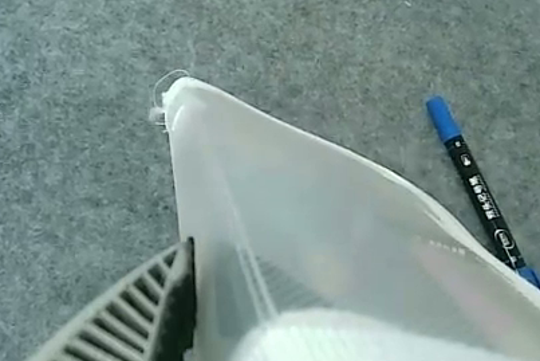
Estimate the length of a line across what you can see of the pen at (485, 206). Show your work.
Actual span ≈ 11.0 cm
Opposite edges: (428, 99), (524, 278)
Span in the image = sqrt((524 - 428)^2 + (278 - 99)^2) = 203 px
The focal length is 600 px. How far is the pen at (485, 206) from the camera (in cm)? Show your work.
Depth = focal length * actual span / span in the image = 600 * 11.0 / 203 = 32.5 cm
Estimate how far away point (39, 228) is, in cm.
29.8
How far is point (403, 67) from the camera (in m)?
0.355
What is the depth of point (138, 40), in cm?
33.9
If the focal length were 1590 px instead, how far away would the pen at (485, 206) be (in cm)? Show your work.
Depth = focal length * actual span / span in the image = 1590 * 11.0 / 203 = 86.2 cm
